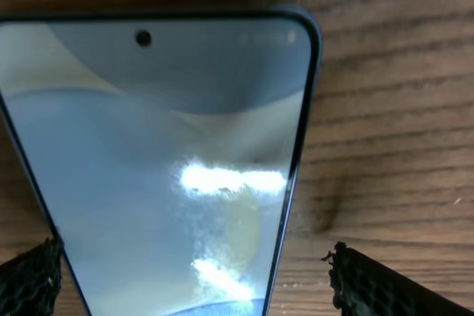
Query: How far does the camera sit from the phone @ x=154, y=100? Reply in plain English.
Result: 0.067 m.
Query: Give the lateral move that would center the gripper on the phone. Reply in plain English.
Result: About 0.009 m left, I think.
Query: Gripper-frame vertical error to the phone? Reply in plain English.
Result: I'd say 0.055 m up.
